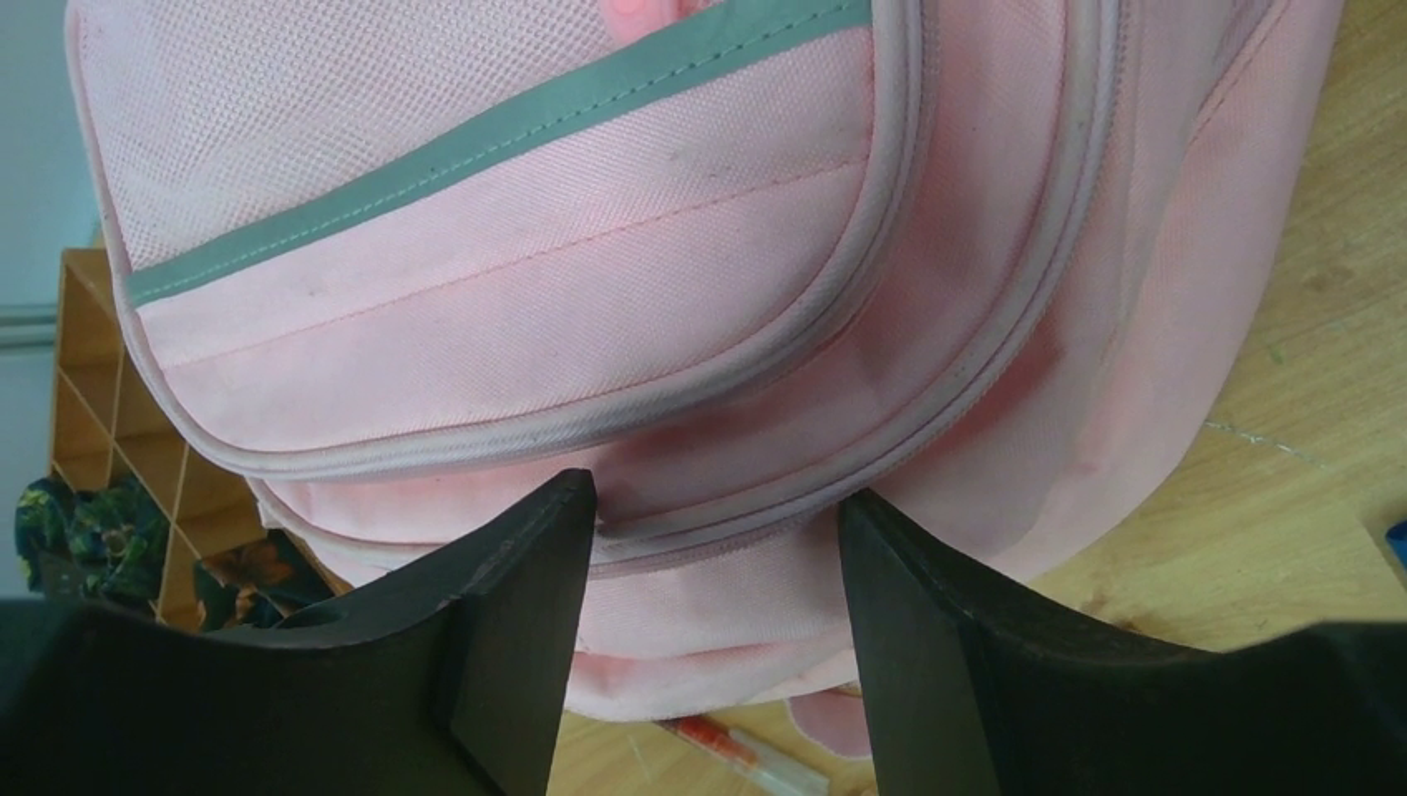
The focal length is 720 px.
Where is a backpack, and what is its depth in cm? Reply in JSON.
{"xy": [764, 256], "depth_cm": 12.0}
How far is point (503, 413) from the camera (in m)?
0.144
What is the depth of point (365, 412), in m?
0.159
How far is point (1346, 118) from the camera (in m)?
0.167
